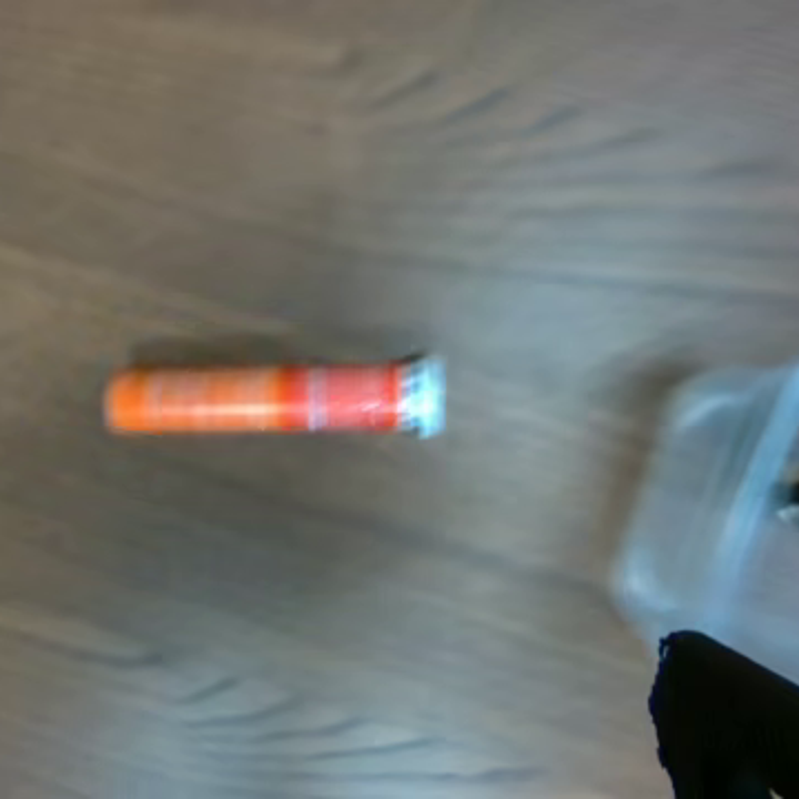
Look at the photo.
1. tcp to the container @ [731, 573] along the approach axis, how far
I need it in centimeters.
17.7 cm
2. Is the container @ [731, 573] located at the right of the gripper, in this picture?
yep
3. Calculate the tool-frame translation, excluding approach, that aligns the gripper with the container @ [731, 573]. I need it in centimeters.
right 18.4 cm; down 13.2 cm
